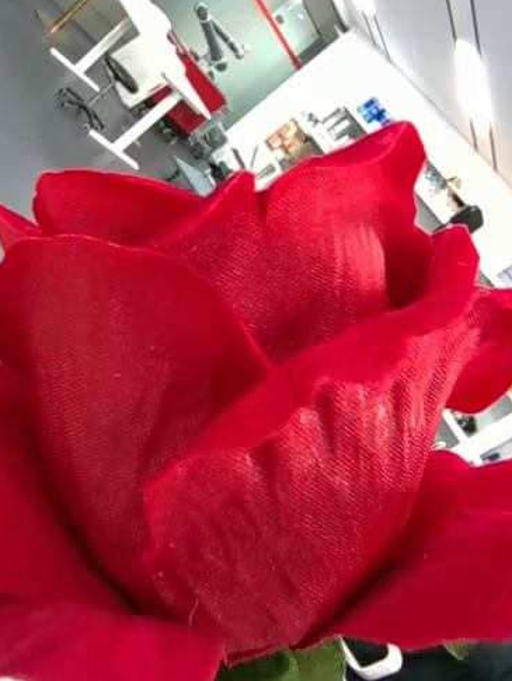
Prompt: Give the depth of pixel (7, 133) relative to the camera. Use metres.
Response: Approx. 2.933 m.

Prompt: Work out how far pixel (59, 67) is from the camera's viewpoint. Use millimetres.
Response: Approx. 4298 mm.

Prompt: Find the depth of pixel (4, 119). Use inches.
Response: Approx. 117.5 in.

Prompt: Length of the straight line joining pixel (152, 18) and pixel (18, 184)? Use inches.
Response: Approx. 85.9 in.

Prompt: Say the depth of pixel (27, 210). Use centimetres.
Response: Approx. 265.8 cm.

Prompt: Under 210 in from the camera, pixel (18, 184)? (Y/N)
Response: Y.

